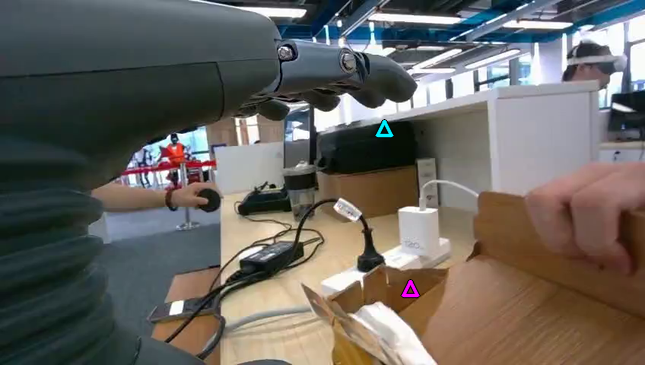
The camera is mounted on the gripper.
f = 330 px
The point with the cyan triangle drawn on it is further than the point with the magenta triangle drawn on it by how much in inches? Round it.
19 in
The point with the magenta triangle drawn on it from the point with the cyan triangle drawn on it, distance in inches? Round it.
21 in
